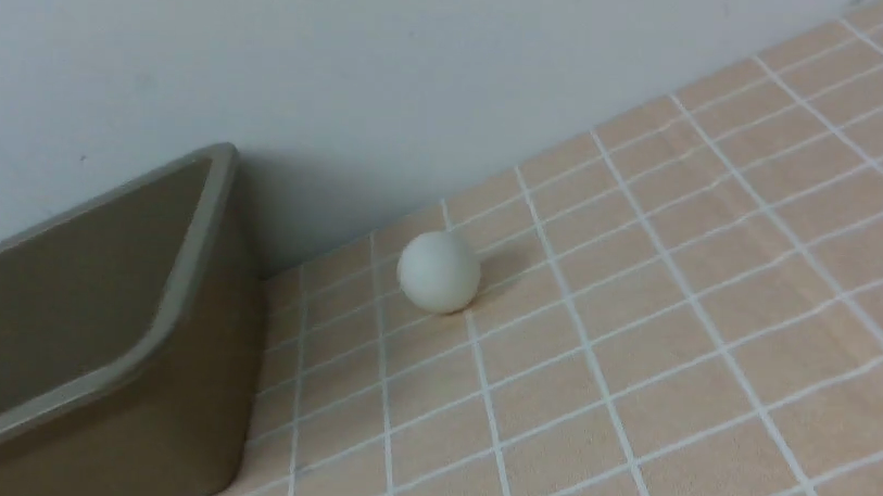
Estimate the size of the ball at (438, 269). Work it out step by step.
True span ≈ 3.8 cm
Opposite edges: (438, 232), (438, 313)
Span in pixels = 313 − 232 = 81 px
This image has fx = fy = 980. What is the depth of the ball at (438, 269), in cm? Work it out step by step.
Distance = focal length × true span / span in pixels = 980 × 3.8 / 81 = 46.0 cm
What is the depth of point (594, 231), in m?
0.48
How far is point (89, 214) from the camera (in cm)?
56.2
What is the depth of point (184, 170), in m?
0.55
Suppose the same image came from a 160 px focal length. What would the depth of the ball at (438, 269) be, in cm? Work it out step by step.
Distance = focal length × true span / span in pixels = 160 × 3.8 / 81 = 7.5 cm
